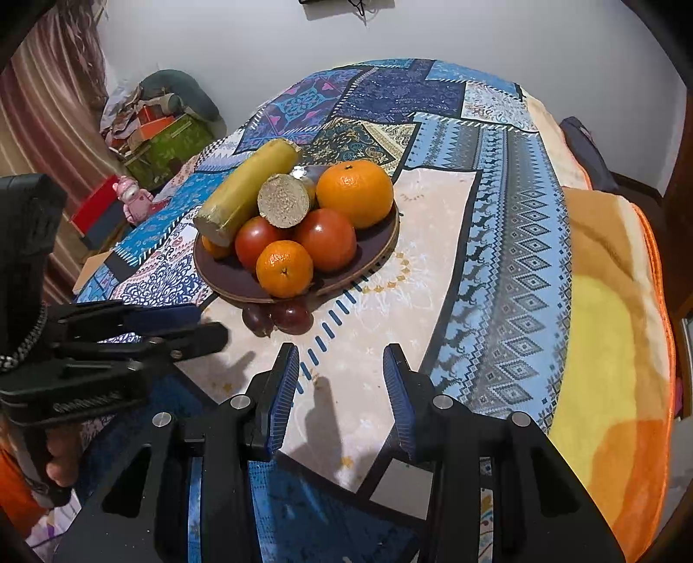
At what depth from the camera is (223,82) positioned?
1096 mm

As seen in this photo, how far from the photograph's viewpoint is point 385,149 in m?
0.309

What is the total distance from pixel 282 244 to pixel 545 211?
19.7 cm

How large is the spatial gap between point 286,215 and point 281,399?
121mm

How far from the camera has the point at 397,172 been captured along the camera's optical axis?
27.9 cm

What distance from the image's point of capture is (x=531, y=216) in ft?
0.521

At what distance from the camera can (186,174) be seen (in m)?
0.891

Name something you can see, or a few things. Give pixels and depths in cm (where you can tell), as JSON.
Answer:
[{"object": "dark brown plate", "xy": [225, 281], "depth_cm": 20.4}, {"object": "pink toy", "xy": [129, 199], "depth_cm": 73.2}, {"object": "patchwork cloth", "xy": [498, 216], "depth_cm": 17.6}, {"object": "orange-yellow blanket", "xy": [607, 346]}]

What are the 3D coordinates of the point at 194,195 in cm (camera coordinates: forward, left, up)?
(38.5, 24.2, 15.4)

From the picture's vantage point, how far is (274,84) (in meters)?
1.107

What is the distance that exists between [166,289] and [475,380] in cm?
27.4

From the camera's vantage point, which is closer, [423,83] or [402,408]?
[402,408]

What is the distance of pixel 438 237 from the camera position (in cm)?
19.8

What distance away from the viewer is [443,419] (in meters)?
0.069

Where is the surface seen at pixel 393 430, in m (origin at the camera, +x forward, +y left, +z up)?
(0.126, -0.029, -0.076)

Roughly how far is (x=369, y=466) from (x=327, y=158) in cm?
33.6

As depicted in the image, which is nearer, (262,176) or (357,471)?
(357,471)

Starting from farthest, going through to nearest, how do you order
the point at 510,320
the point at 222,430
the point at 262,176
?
the point at 262,176
the point at 510,320
the point at 222,430
